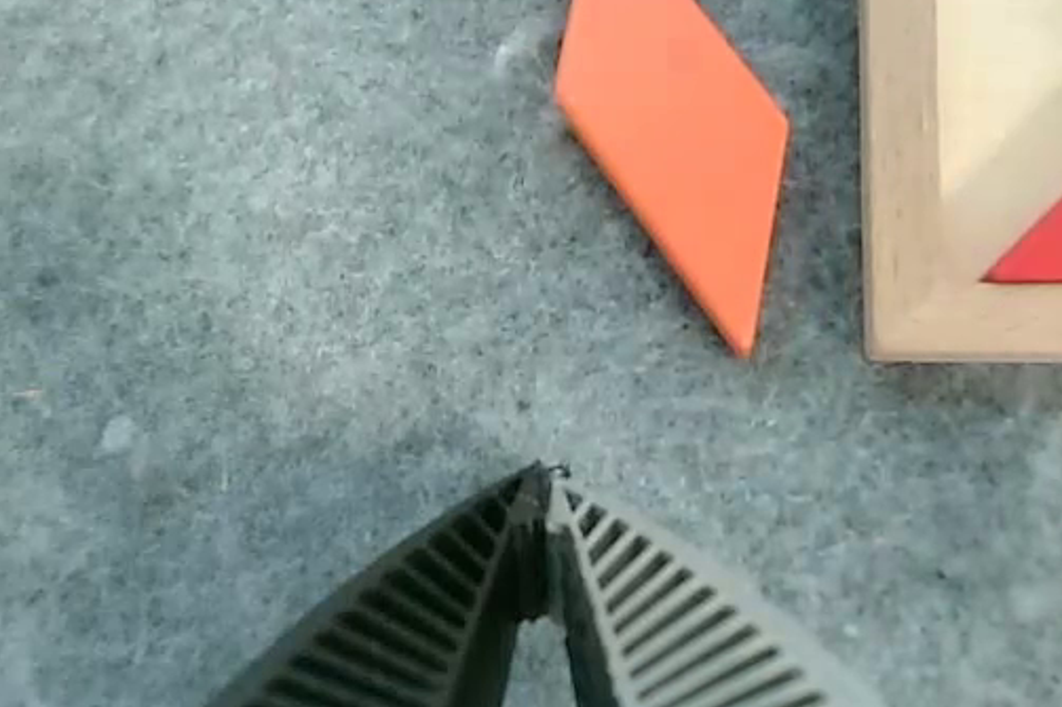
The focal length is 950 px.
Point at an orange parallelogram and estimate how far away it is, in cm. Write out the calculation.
Position in the image: (676, 140)
Edge pixels: (605, 173), (748, 68)
Apparent span = √((748 − 605)² + (173 − 68)²) = 177 px
Actual span ≈ 2.5 cm
Distance from the camera = focal length × actual span ÷ apparent span = 950 × 2.5 ÷ 177 = 13.4 cm
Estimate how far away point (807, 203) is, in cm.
14.1
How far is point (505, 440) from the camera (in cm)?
14.2
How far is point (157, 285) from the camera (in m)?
0.155
